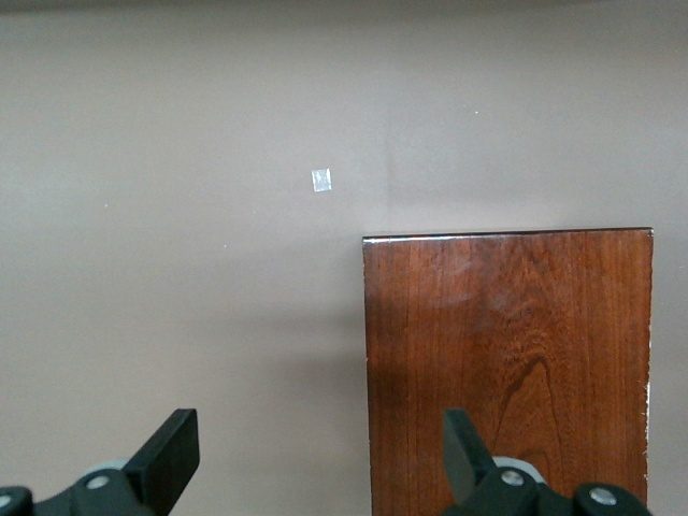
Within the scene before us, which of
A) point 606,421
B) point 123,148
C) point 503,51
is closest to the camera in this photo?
point 606,421

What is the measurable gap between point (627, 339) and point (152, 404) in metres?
0.620

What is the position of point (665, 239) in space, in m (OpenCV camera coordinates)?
(0.436, -0.032, 0.565)

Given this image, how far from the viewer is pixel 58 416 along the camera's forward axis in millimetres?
634

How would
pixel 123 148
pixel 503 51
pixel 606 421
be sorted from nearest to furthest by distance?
pixel 606 421, pixel 503 51, pixel 123 148

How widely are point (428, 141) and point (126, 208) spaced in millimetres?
443

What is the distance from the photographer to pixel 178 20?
576 millimetres

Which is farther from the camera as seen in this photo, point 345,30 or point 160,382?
point 160,382

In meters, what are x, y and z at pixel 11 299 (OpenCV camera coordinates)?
(-0.507, 0.055, 0.623)

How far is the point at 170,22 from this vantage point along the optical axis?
0.577 m

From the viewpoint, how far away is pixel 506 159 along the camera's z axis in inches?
22.45

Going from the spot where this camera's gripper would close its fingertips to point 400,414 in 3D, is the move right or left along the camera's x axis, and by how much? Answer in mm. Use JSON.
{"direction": "right", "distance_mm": 60}

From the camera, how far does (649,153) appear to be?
560 millimetres

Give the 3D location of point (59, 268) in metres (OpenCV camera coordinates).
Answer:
(-0.429, 0.008, 0.615)

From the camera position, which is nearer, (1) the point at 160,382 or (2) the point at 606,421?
(2) the point at 606,421

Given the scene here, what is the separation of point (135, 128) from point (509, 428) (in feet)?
1.991

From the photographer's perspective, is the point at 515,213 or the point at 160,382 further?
the point at 160,382

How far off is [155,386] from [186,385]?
0.159 feet

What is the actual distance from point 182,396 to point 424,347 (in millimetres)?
415

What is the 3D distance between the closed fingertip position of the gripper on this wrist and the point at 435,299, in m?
0.235

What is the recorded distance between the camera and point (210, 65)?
57.9 cm

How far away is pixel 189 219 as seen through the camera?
23.59 inches

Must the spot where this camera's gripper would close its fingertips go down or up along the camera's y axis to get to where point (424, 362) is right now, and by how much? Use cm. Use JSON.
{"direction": "down", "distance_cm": 3.0}

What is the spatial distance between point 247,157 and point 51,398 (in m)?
0.476

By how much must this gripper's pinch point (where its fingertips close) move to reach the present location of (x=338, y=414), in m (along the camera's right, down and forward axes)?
(-0.003, 0.160, 0.446)

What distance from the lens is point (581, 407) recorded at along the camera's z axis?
38.2 centimetres

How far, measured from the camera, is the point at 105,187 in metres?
0.602
